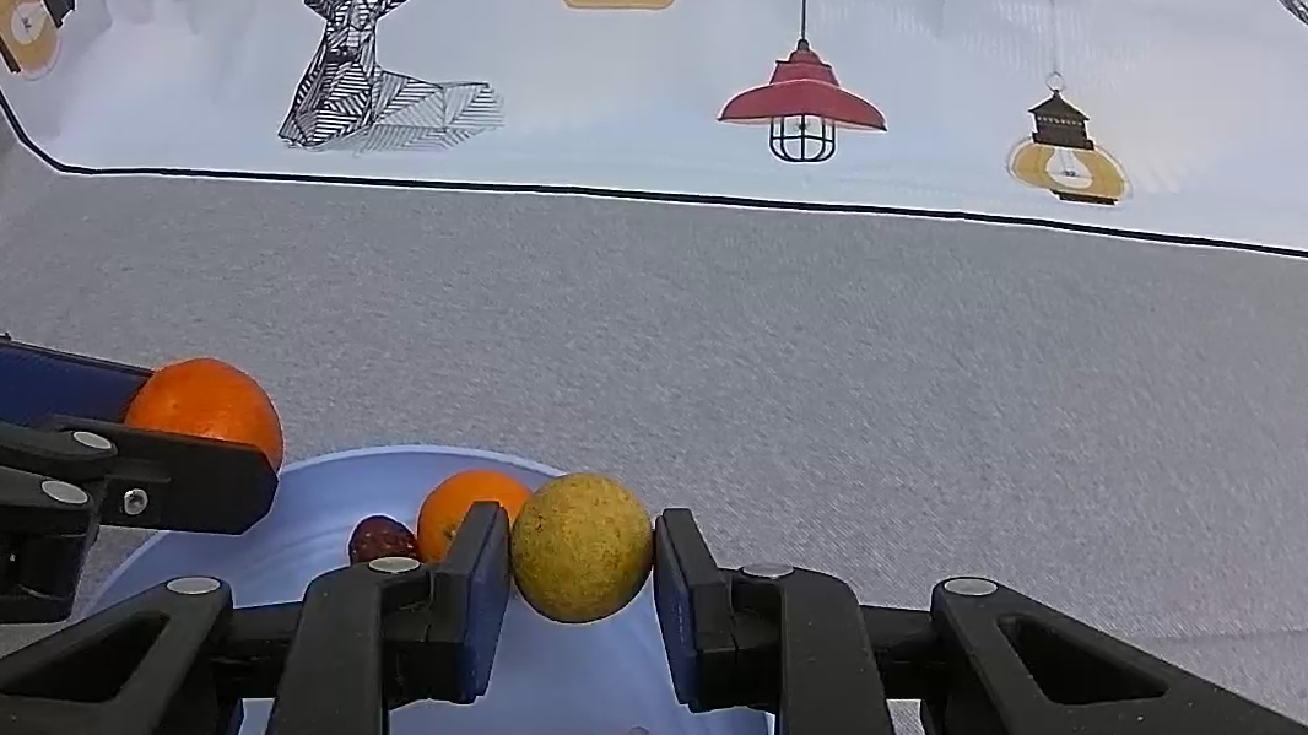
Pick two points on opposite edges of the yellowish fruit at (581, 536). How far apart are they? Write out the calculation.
True size ~ 2.4 cm
Opposite edges: (581, 474), (581, 622)
Apparent size = 622 - 474 = 148 px
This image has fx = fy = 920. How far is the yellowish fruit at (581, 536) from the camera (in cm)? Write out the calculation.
Depth = focal length * true size / apparent size = 920 * 2.4 / 148 = 14.9 cm
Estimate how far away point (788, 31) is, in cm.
45.8
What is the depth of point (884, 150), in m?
0.423
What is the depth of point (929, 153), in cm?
41.9
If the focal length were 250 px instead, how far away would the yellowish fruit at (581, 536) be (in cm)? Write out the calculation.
Depth = focal length * true size / apparent size = 250 * 2.4 / 148 = 4.1 cm
